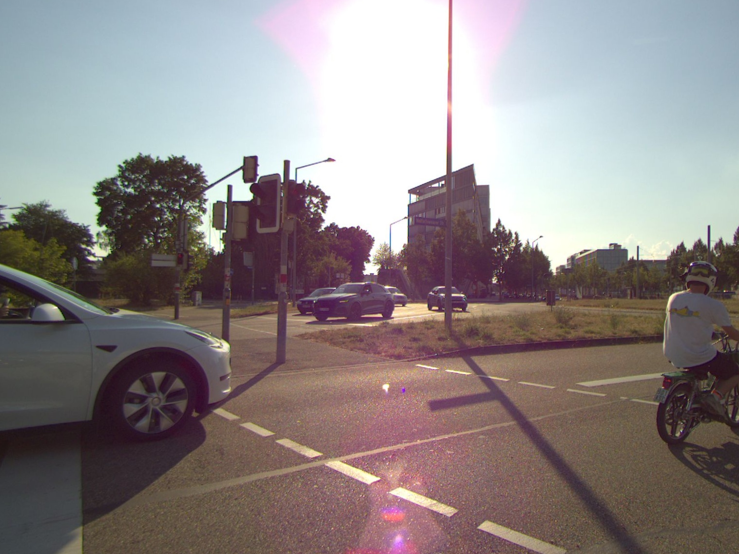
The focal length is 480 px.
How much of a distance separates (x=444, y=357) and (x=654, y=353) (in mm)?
4751

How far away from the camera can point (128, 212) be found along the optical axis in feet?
237

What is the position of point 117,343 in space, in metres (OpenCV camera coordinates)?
(-2.13, 0.54, 4.19)

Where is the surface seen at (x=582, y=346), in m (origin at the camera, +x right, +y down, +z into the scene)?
(4.65, 1.47, 10.22)

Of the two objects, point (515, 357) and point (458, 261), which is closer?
point (515, 357)

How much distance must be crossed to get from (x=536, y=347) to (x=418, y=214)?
14.8 ft

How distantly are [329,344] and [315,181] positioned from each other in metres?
59.1

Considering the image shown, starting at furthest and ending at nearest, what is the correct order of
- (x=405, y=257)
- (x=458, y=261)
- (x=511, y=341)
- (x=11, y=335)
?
(x=458, y=261)
(x=405, y=257)
(x=511, y=341)
(x=11, y=335)

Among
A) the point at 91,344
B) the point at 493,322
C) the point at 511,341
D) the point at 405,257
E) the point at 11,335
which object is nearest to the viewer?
the point at 11,335

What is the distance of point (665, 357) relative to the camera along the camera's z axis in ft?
13.9

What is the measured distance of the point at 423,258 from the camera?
6375 cm

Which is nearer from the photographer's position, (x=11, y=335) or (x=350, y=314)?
(x=11, y=335)

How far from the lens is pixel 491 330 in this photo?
11.8 meters

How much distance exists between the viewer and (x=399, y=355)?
8848 millimetres

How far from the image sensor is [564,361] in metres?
8.28

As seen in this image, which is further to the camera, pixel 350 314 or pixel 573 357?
pixel 350 314

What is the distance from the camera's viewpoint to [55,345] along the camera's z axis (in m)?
3.96

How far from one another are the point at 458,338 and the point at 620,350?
341cm

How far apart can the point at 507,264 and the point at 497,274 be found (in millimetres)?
3462

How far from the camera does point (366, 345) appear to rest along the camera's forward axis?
33.0 ft

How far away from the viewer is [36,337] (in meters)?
3.92

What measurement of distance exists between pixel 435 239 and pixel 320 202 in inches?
717

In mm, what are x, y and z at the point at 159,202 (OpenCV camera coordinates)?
(-28681, -9762, 67549)
